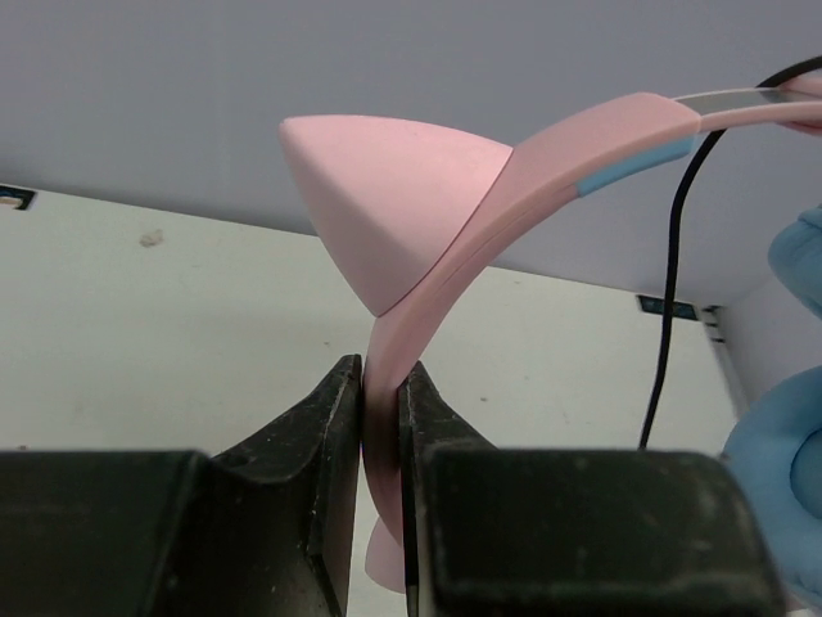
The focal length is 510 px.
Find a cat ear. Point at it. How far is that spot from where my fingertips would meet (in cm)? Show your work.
Where the fingertips would meet: pixel (383, 370), depth ≈ 14.9 cm
Cat ear: pixel (389, 187), depth ≈ 10.5 cm
Forward = object depth - fingertip depth = 10.5 - 14.9 = -4.4 cm
Right of the fingertips ≈ 0.3 cm
Down from the fingertips ≈ -4.3 cm
Straight-line distance = √(forward² + right² + down²) = √((-4.4)² + 0.3² + (-4.3)²) = 6.2 cm
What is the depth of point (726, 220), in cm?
67.2
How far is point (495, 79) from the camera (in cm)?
50.8
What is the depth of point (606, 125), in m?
0.099
